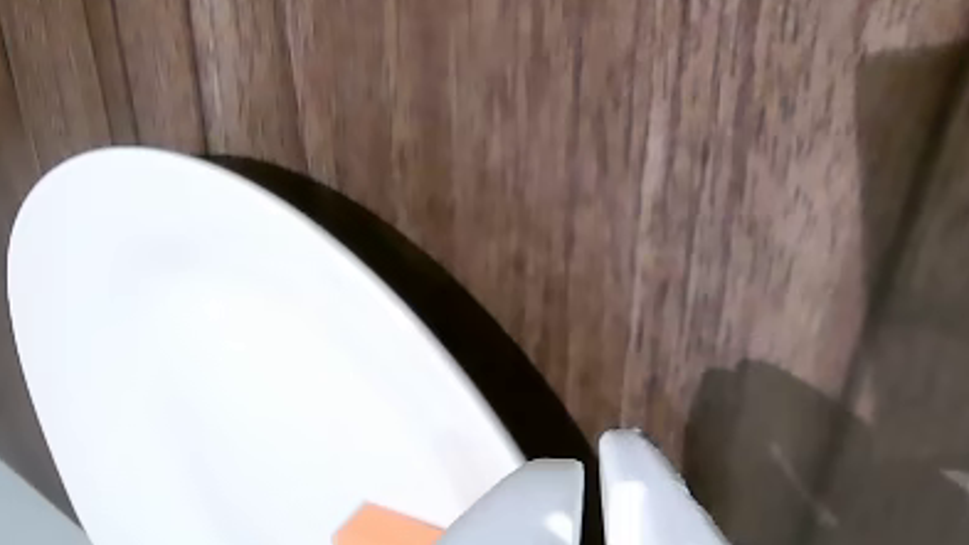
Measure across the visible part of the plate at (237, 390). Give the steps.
Actual span: about 9.8 cm
Opposite edges: (20, 211), (334, 529)
Apparent span = sqrt((334 - 20)^2 + (529 - 211)^2) = 447 px
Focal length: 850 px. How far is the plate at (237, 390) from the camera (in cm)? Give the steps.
Depth = focal length * actual span / apparent span = 850 * 9.8 / 447 = 18.6 cm
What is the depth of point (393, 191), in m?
0.142
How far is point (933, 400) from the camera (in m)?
0.099
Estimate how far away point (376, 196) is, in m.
0.146
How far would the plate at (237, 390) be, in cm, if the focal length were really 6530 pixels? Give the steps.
Depth = focal length * actual span / apparent span = 6530 * 9.8 / 447 = 143.2 cm
